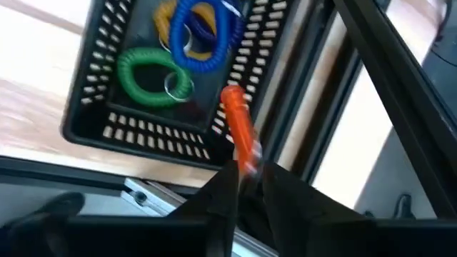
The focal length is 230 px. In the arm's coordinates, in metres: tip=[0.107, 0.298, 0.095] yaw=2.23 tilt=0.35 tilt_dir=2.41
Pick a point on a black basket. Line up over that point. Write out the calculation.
Black basket: at (180, 135)
Spot straight below the gripper: (199, 117)
Gap right in the image ≈ -0.020 m
Gap up in the image ≈ -0.010 m
Image right, in the arm's axes = (cos(yaw), sin(yaw)) = (cos(2.23), sin(2.23)) = (-0.612, 0.790)
Image up, in the arm's axes = (-sin(yaw), cos(yaw)) = (-0.790, -0.612)
Move = gap right × image right + gap up × image up = -0.020 × (-0.612, 0.790) + (-0.010) × (-0.790, -0.612) = (0.020, -0.010) m
Target = tip + move = (0.107, 0.298) + (0.020, -0.010) = (0.127, 0.288) m
Length of the move = √(0.020² + (-0.010)²) = 0.022 m
Lined up before the move (within 0.02 m)? 0.022 ≥ 0.02, so no
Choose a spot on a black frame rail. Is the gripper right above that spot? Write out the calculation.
Black frame rail: at (423, 120)
Spot straight below the gripper: (199, 117)
Gap right in the image ≈ 0.089 m
Gap up in the image ≈ 0.020 m
Image right, in the arm's axes = (cos(yaw), sin(yaw)) = (cos(2.23), sin(2.23)) = (-0.612, 0.790)
Image up, in the arm's axes = (-sin(yaw), cos(yaw)) = (-0.790, -0.612)
Move = gap right × image right + gap up × image up = 0.089 × (-0.612, 0.790) + 0.020 × (-0.790, -0.612) = (-0.070, 0.058) m
Target = tip + move = (0.107, 0.298) + (-0.070, 0.058) = (0.037, 0.356) m
Length of the move = √((-0.070)² + 0.058²) = 0.091 m
Lined up (within 0.02 m)? 0.091 ≥ 0.02, so no
